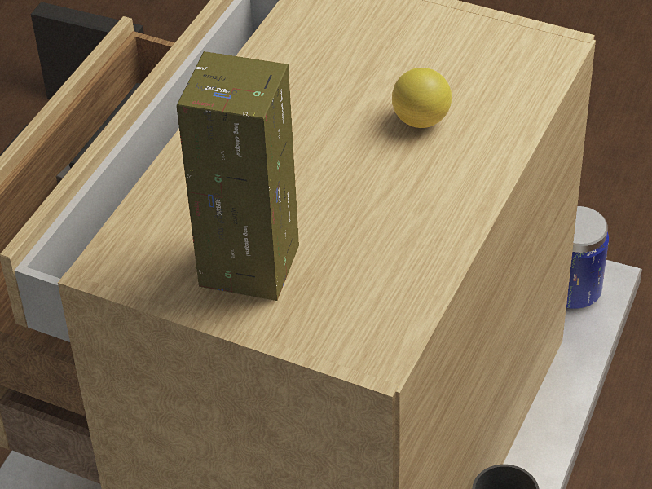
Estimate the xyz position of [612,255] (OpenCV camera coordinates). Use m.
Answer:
(0.537, 0.021, 3.106)

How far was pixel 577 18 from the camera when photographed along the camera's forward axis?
11.836ft

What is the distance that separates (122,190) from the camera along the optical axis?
1.65m

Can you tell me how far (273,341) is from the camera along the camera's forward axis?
1396 millimetres

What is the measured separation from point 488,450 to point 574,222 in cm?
27.4

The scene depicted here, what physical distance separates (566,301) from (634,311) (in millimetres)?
1107

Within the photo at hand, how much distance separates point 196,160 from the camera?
1330mm

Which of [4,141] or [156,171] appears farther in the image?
[4,141]

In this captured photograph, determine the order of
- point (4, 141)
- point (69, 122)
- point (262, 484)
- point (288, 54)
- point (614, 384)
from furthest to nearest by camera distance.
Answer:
point (4, 141)
point (614, 384)
point (69, 122)
point (288, 54)
point (262, 484)

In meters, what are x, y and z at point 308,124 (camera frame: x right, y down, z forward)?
(-0.017, -0.115, 1.587)

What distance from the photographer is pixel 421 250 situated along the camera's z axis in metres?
1.47

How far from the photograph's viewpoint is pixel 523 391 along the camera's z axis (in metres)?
1.85

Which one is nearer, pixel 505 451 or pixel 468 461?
pixel 468 461

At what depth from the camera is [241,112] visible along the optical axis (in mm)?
1283

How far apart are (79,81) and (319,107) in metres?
0.36

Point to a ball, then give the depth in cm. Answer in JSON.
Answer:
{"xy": [421, 97], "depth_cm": 153.7}

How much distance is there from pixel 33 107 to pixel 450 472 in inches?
80.28

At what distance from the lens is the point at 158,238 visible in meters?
1.49
